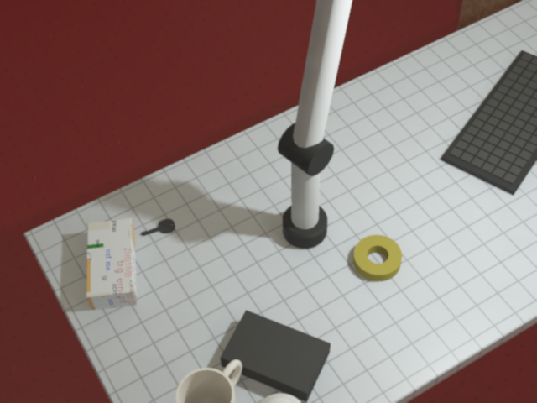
Is the spot at (357, 106) further away from the camera than the box at (111, 264)?
yep

Is the spot at (534, 82) further away from the camera than the mug at (210, 385)?
yep

Is the spot at (252, 262) further away from the camera than the spot at (226, 385)?
yep

Is the spot at (490, 120) further away from the camera than the spot at (251, 367)?
yep

I'm checking: the spot at (317, 155) further than 0.66 meters from the camera?
yep

For the log: distance between the box at (111, 264) and the mug at (210, 385)?
approximately 0.25 meters

How far apart, point to point, are the spot at (534, 82) and the spot at (357, 106)?
approximately 0.31 meters

